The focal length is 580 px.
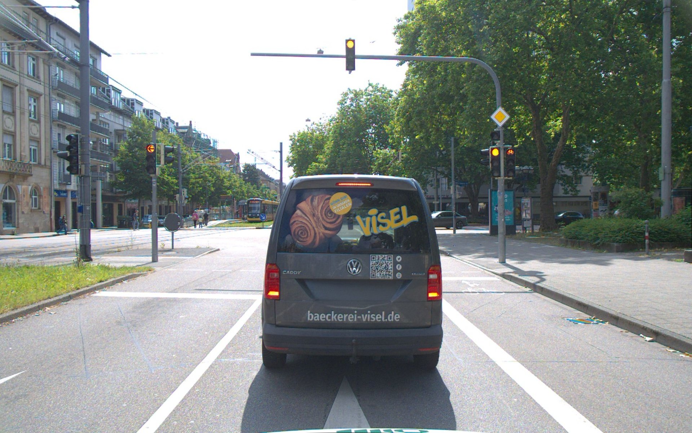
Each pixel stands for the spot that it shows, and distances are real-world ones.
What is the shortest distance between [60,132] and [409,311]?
5807 cm

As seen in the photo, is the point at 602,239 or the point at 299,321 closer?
the point at 299,321

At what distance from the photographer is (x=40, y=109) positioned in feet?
168

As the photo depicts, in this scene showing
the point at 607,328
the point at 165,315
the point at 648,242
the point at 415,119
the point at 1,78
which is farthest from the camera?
the point at 1,78

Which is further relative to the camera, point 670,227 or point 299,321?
point 670,227

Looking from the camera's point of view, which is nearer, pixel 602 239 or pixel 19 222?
pixel 602 239

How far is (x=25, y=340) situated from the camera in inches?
264

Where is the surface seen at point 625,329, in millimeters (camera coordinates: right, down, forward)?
(3675, 1494, 7804)

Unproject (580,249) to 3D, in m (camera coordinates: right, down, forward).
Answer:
(7.72, 1.17, 19.65)

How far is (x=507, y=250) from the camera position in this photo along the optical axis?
20.3 meters

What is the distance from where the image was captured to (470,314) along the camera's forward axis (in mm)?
8902

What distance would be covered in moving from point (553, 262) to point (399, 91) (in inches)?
994

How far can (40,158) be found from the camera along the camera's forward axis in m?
51.1

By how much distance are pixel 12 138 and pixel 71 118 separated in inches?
390

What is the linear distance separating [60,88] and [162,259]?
4469 cm

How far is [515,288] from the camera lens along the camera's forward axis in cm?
1178

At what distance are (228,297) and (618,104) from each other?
957 inches

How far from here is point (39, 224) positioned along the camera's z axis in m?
50.5

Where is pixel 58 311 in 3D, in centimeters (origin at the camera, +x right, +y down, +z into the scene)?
(-428, 137, 849)

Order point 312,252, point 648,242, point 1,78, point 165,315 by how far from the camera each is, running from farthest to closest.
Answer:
point 1,78, point 648,242, point 165,315, point 312,252

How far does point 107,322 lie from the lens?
25.7 feet

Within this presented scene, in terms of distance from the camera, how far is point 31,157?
49548 millimetres

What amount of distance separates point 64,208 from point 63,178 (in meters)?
10.2
